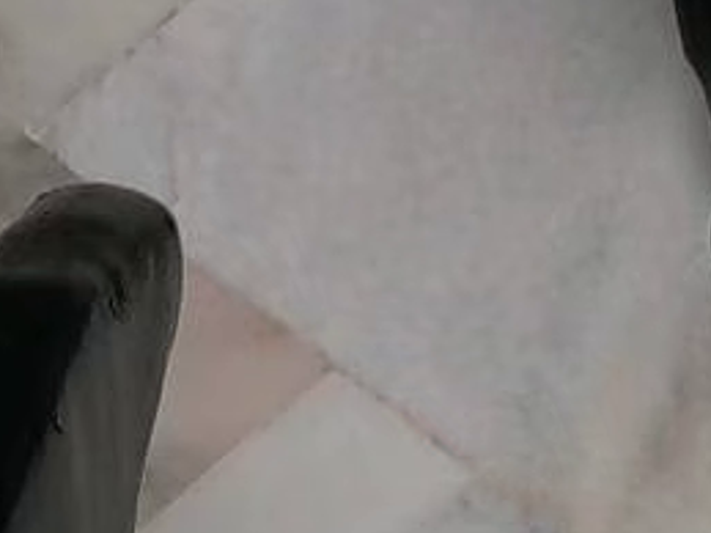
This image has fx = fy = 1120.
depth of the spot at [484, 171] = 63 cm.
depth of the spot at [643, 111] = 60 cm.
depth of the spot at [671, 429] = 66 cm.
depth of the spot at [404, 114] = 63 cm.
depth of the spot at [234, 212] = 67 cm.
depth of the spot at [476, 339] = 67 cm.
